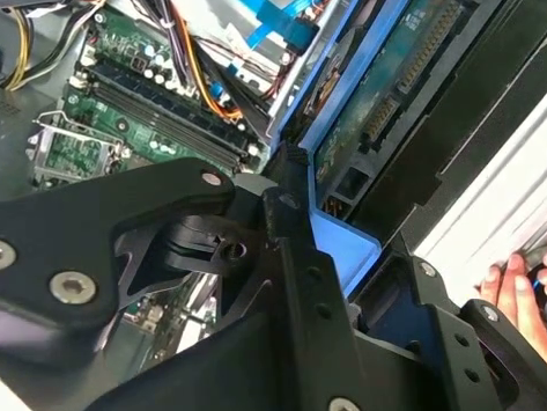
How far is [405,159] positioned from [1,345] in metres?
0.096

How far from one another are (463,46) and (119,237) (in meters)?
0.086

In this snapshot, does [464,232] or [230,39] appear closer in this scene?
[230,39]

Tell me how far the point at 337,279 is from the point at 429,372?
0.025 metres

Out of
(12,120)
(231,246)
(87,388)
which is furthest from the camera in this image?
(12,120)

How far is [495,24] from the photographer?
0.101 metres

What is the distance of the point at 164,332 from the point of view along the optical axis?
45.5cm

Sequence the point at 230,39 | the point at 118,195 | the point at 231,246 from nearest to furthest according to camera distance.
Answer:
the point at 118,195, the point at 231,246, the point at 230,39

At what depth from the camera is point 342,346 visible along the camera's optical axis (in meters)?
0.073

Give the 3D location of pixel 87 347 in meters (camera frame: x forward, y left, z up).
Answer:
(0.065, 0.026, -0.020)

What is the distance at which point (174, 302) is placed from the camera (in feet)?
1.556

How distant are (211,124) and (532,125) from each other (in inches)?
10.75

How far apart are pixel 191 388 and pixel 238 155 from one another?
333 mm

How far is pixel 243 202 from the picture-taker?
0.380 ft

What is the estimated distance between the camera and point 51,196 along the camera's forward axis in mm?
81

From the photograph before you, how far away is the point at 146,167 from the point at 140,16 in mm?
303

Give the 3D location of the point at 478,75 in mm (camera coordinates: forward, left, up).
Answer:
(106, -48, 31)

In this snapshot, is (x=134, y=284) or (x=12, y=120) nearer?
(x=134, y=284)

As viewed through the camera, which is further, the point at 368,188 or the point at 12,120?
the point at 12,120

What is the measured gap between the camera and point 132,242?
9.1 centimetres

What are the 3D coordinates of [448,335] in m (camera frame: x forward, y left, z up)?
(0.089, -0.035, -0.026)

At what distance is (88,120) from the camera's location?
39.7 cm

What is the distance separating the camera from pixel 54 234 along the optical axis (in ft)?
0.242
